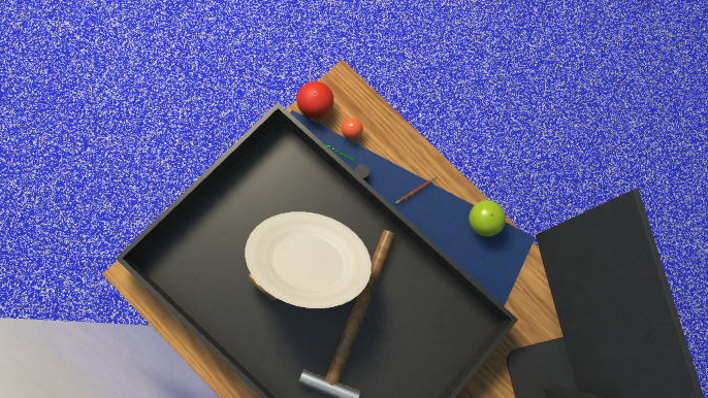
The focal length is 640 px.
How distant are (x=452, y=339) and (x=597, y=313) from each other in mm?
327

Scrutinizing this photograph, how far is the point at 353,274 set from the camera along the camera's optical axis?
1.115 meters

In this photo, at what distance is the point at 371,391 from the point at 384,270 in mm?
222

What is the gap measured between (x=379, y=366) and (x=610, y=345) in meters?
0.433

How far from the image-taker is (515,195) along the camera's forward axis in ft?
6.761

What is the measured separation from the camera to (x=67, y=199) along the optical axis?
78.32 inches

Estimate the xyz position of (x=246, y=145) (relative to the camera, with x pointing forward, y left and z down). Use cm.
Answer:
(122.5, 20.4, -10.1)

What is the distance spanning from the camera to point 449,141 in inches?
82.18

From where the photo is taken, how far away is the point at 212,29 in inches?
83.73

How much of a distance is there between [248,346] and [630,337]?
662 millimetres

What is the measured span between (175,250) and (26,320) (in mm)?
265

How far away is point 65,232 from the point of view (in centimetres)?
196.9

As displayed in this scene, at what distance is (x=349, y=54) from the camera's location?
2.133 m

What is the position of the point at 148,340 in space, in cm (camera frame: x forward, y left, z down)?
(172.8, 54.0, 37.3)

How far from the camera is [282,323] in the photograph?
1198mm

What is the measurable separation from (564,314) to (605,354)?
13.8 centimetres

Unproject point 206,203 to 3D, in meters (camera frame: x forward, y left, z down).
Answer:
(1.237, 0.279, 0.008)

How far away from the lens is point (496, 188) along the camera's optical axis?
206.3 cm
